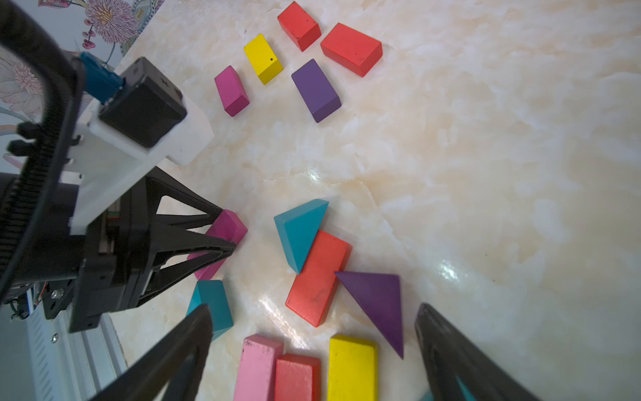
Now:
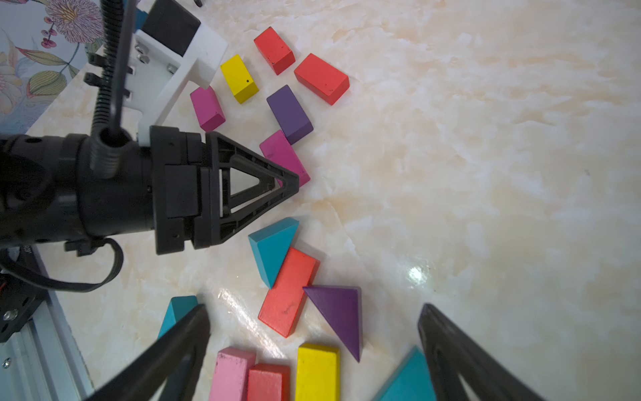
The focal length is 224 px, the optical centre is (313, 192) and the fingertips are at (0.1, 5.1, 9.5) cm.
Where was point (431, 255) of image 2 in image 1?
[488, 238]
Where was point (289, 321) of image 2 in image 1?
[319, 310]
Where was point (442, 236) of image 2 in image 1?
[502, 216]
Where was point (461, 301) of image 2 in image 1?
[528, 293]
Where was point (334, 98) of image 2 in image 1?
[365, 69]
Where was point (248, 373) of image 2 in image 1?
[276, 363]
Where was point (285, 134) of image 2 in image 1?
[311, 111]
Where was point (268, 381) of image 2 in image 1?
[297, 373]
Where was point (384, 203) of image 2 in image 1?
[426, 180]
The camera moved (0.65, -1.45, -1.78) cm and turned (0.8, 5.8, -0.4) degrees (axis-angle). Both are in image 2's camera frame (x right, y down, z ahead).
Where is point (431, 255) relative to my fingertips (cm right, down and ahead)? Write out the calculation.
Same point in image 1: (488, 238)
Lens distortion: small
With the camera's turn undone = (488, 238) rotated by (-0.8, -5.8, 0.4) degrees = (454, 239)
Shift in x = 454 - 431 = 23 px
Pixels from centre = 454 - 313 = 141 px
Depth = (focal length * move right - pixels from centre * move ahead) / shift = (224 * 0.65 - 141 * (-1.78)) / 23 = (145.6 - (-250.98)) / 23 = 396.58 / 23 = 17.2 cm
Right of the camera ≈ 9.1 cm
Down from the camera ≈ 4.5 cm
From the fingertips = (right, down, depth) - fingertips = (9.1, 4.5, 17.2) - (0.1, 5.1, 9.5) = (9.0, -0.6, 7.7) cm
Between the fingers? no
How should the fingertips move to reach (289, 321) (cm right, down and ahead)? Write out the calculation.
Same point in image 1: (319, 310)
Lens distortion: small
With the camera's turn undone = (319, 310) rotated by (-0.8, -5.8, 0.4) degrees = (295, 314)
Shift in y = 314 - 321 = -7 px, too small to triangulate
Depth by eye ≈ 17.6 cm
Right of the camera ≈ -1.9 cm
Down from the camera ≈ 9.5 cm
From the fingertips = (right, down, depth) - fingertips = (-1.9, 9.5, 17.6) - (0.1, 5.1, 9.5) = (-2.0, 4.4, 8.1) cm
Between the fingers? no
